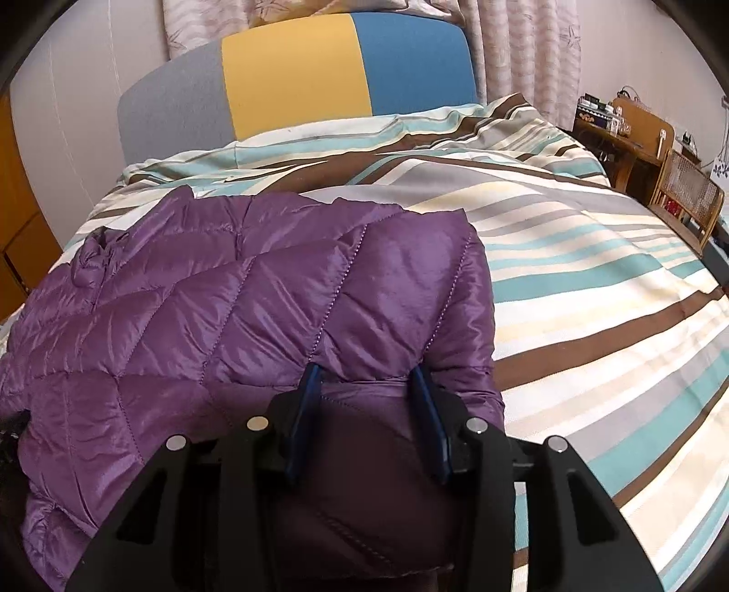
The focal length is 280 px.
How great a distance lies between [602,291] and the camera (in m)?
0.148

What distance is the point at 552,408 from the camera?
0.351 feet

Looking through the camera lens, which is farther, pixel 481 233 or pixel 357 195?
pixel 357 195

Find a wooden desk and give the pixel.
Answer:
[624,145]

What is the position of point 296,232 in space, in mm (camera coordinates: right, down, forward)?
(-41, -45, 164)

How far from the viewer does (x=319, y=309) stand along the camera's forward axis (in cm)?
12.0

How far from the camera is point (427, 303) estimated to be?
0.118 m

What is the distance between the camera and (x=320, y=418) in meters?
0.102

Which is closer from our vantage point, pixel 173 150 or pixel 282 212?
pixel 282 212

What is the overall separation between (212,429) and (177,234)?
0.160m

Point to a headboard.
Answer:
[296, 73]

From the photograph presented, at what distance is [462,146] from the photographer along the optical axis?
1.892 feet

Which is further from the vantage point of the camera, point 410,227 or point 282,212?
point 282,212

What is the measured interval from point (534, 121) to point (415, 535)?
829mm

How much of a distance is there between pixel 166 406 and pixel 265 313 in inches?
2.70

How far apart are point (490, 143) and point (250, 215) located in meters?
0.653

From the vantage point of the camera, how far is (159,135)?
0.535 m

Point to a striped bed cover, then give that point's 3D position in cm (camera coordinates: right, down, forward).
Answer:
[592,255], at (17.5, -3.9, 16.0)

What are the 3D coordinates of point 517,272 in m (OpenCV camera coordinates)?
(0.100, -0.022, 0.163)

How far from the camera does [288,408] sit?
0.281 ft
